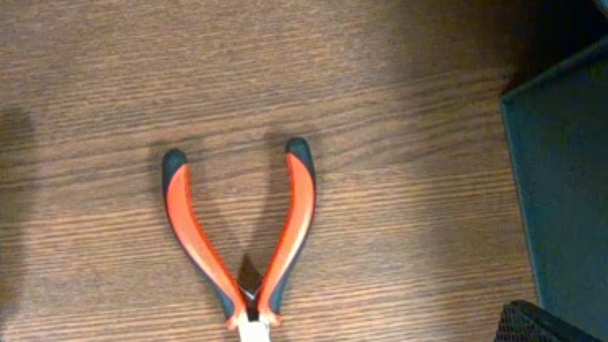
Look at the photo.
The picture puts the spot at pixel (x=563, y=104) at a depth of 0.219 m.
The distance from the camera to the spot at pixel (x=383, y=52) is 0.261 m.
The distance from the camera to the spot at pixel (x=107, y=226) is 0.235 m.
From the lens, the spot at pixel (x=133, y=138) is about 0.240 m away.
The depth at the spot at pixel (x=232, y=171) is 0.245 m.
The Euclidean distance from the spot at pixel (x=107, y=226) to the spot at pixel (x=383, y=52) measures 0.155 m.
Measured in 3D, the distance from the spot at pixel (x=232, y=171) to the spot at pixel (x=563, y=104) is 0.141 m.
